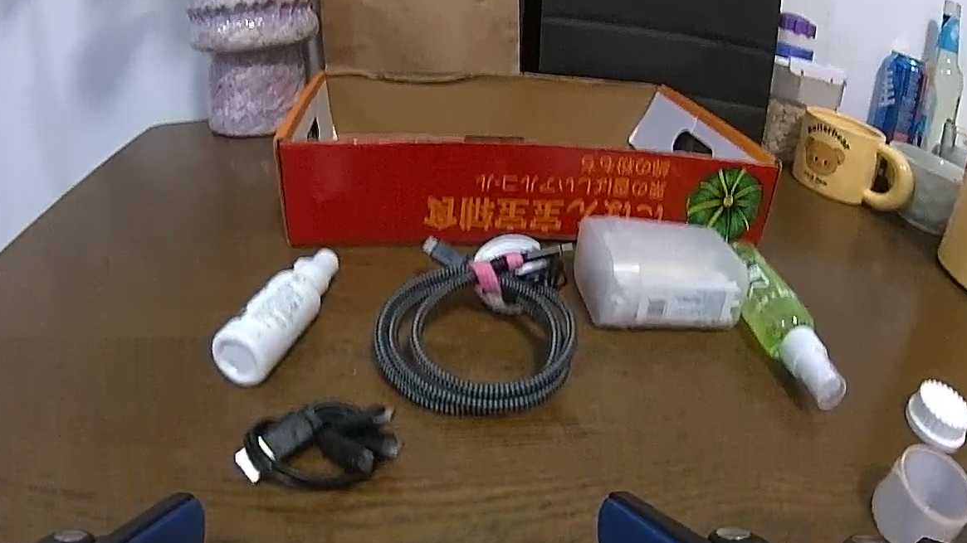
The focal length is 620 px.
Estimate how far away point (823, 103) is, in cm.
53.4
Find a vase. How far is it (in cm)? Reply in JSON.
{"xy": [248, 21], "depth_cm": 51.7}
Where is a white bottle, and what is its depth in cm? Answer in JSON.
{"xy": [272, 318], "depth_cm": 27.5}
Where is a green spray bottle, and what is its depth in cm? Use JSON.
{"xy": [783, 322], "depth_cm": 27.7}
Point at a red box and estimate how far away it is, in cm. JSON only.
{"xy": [523, 199], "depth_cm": 36.8}
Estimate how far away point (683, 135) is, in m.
0.48
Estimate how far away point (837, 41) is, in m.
0.58
